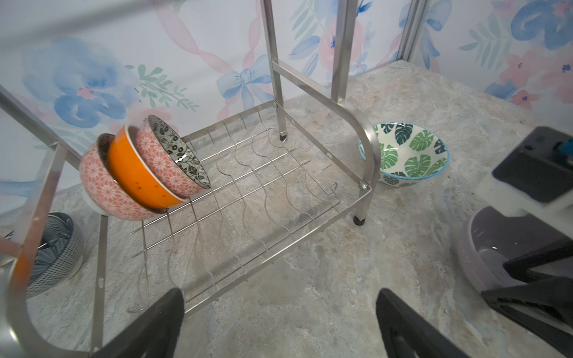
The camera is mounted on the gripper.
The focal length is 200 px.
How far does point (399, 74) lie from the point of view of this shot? 55.0 cm
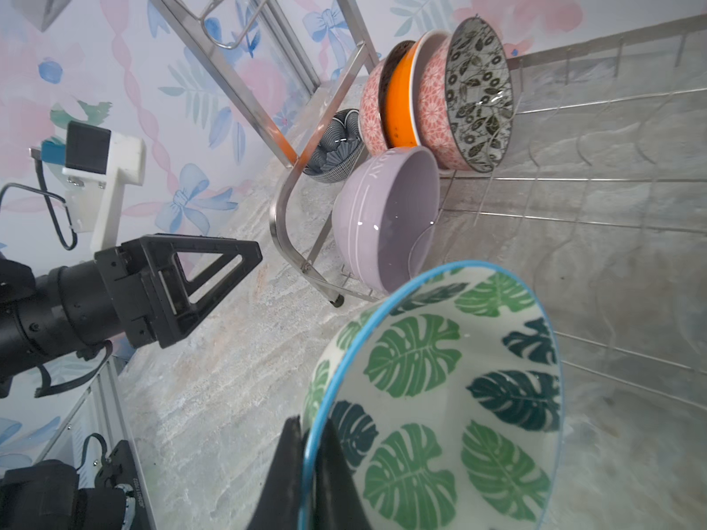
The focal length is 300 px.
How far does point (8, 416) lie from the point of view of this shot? 46.1 cm
